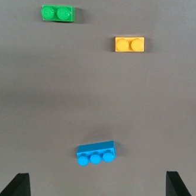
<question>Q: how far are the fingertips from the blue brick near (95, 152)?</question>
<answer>approx. 425 mm</answer>
